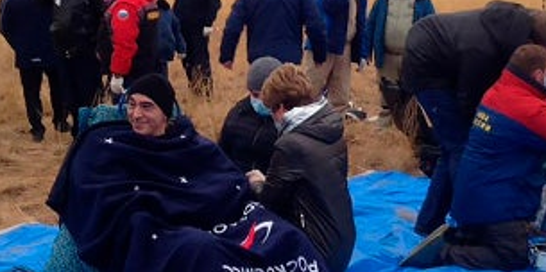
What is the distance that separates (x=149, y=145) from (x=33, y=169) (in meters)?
4.57

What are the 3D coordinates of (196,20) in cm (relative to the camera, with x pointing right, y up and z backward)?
(-90, 136, -1185)

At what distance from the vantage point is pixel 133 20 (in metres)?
7.88

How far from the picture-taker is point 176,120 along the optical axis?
4430 mm

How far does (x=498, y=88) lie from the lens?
17.2 ft

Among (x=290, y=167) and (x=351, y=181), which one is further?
(x=351, y=181)

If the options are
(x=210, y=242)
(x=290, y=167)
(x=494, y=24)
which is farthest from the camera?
(x=494, y=24)

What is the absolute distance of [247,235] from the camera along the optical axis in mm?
4125

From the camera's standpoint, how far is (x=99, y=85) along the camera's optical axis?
901 cm

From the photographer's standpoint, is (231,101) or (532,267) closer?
(532,267)

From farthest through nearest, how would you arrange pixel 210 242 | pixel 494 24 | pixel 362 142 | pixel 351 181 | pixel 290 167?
pixel 362 142 → pixel 351 181 → pixel 494 24 → pixel 290 167 → pixel 210 242

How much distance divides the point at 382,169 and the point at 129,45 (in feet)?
7.38

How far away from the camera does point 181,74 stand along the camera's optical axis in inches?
625

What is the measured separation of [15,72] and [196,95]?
5.28 metres

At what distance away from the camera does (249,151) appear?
528cm

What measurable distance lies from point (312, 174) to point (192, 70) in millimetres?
7459

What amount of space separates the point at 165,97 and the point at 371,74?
1207cm

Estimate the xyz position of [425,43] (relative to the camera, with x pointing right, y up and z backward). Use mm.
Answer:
(891, 540, -5884)

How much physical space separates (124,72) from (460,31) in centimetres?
318

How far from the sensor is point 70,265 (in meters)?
4.36

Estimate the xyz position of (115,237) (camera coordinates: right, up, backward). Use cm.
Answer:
(-62, -40, -403)

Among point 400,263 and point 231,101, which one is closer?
point 400,263

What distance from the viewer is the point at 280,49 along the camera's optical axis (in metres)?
8.63
